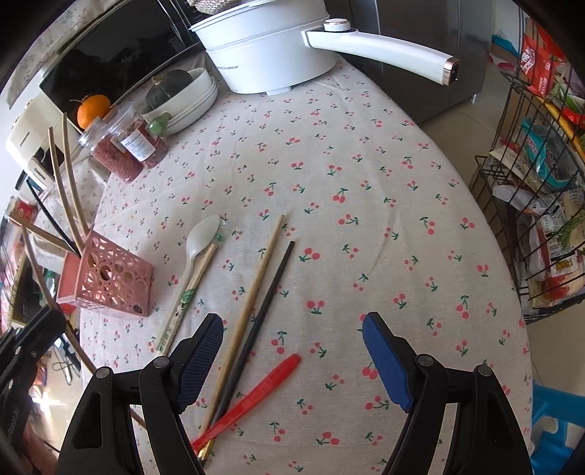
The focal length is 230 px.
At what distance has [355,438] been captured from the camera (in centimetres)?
12.1

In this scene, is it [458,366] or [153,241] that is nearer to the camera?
[458,366]

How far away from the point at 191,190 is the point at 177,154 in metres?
0.112

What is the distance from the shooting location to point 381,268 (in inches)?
6.68

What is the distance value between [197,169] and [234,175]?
7.1 cm

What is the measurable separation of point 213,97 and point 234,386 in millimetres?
444

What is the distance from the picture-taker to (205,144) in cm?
29.5

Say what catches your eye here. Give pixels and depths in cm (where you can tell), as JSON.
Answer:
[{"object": "red utensil", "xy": [256, 395], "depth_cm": 15.3}, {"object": "long handle", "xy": [380, 53]}, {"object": "wire rack", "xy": [541, 183]}, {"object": "white electric pot", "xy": [263, 48]}, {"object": "white spoon", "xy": [201, 241], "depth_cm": 21.4}, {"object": "squash", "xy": [169, 85], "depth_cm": 26.6}]

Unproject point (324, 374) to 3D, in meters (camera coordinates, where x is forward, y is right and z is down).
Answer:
(0.151, 0.022, 0.088)

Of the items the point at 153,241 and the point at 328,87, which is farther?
the point at 328,87

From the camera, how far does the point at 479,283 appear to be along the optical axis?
13.8 cm

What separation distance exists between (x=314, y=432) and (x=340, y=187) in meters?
0.217

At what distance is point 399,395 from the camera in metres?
0.065

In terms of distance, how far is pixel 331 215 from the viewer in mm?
199

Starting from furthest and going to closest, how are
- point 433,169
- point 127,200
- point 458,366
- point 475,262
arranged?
point 127,200
point 433,169
point 475,262
point 458,366

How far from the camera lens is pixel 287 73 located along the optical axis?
263mm

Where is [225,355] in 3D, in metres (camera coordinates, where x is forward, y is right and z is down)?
(0.173, -0.059, 0.084)

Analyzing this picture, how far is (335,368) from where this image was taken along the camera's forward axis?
0.493 feet
